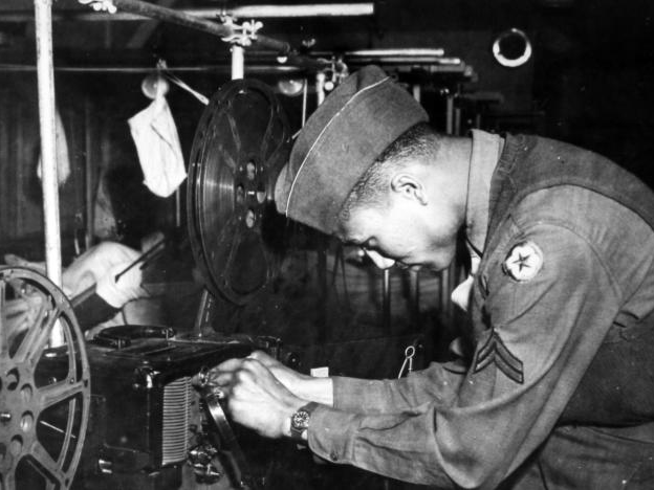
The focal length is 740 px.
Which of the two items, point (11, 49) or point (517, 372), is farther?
point (11, 49)

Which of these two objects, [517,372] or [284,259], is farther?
[284,259]

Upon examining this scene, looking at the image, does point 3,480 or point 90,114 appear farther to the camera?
point 90,114

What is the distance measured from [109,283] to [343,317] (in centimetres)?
242

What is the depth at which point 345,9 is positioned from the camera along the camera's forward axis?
3.25 metres

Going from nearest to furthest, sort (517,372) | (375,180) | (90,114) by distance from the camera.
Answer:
(517,372)
(375,180)
(90,114)

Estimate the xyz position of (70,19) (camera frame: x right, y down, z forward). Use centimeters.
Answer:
(-116, -102, 328)

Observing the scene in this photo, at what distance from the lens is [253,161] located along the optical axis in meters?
2.84

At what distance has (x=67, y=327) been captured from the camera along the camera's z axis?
1.78 metres

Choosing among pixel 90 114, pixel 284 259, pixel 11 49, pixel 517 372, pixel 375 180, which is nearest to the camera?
pixel 517 372

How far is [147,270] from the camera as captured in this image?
471 cm

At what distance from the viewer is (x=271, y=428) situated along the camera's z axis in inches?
78.7

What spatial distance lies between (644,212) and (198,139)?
1.32 m

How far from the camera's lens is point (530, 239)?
1649mm

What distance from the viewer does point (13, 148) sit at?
663 centimetres

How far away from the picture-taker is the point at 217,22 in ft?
10.2

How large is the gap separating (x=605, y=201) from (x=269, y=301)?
203cm

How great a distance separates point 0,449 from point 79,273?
9.73 feet

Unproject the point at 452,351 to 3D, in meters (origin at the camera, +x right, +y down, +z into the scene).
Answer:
(0.43, 0.37, 2.55)

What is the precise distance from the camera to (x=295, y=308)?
5901 millimetres

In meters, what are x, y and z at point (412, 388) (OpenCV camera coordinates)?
(0.29, 0.48, 2.48)

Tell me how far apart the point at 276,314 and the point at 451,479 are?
221cm

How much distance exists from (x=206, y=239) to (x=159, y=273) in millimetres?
2540
